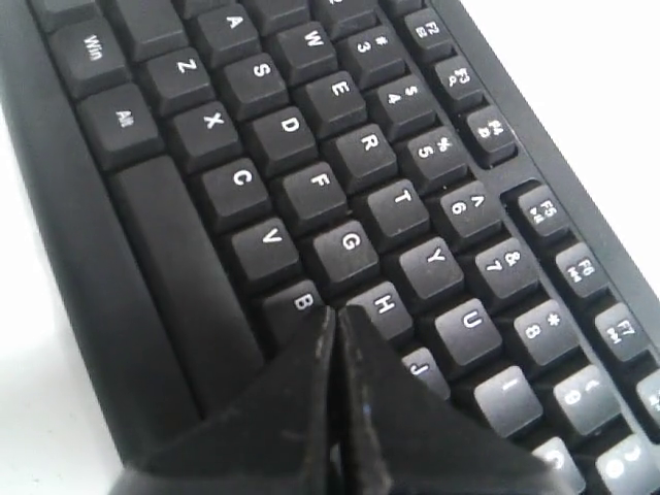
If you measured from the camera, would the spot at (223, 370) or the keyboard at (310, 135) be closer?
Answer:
the spot at (223, 370)
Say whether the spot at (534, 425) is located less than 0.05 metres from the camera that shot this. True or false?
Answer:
false
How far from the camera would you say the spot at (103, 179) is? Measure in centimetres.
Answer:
13.7 centimetres
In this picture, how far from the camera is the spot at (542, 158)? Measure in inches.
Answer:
6.1 inches
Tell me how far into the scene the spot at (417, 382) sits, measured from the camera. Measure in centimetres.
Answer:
8.1 centimetres
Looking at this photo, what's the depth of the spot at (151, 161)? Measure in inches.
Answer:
5.4 inches
